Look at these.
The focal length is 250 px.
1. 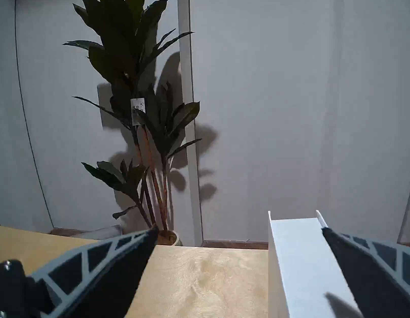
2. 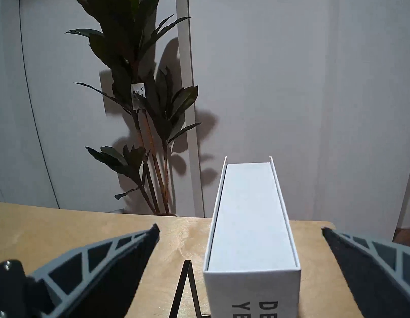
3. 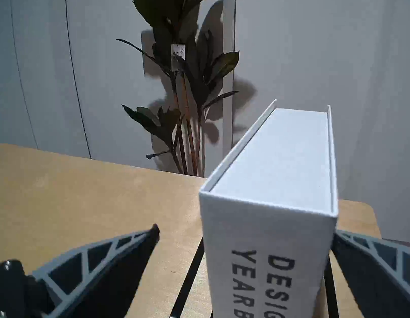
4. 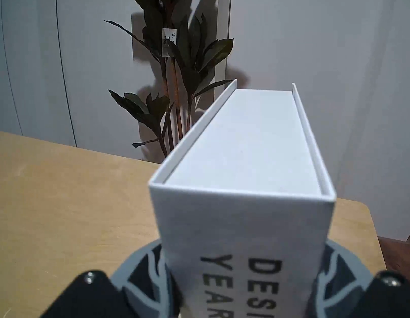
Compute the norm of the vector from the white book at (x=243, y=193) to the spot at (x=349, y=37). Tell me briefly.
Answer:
I get 1.43 meters.
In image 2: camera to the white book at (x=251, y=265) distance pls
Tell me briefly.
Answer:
That's 0.11 meters.
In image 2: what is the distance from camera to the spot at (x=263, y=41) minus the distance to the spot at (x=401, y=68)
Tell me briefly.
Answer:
by 0.31 meters
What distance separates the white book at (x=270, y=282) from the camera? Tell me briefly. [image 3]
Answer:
Its depth is about 0.09 meters.
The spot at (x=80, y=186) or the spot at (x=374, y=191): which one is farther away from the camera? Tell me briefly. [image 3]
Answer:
The spot at (x=374, y=191) is the farther one.
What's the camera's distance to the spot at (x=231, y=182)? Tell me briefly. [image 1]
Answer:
Approximately 1.62 meters.
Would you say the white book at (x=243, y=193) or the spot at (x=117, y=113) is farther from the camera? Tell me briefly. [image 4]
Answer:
Farther: the spot at (x=117, y=113)
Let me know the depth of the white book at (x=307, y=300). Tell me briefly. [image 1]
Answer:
0.13 meters, roughly.
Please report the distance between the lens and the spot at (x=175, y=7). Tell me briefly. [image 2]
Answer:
About 1.21 meters.
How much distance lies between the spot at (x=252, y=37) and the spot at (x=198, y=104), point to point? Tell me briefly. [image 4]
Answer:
Around 0.48 meters, point to point.
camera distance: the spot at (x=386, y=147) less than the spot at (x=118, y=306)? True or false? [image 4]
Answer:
False.
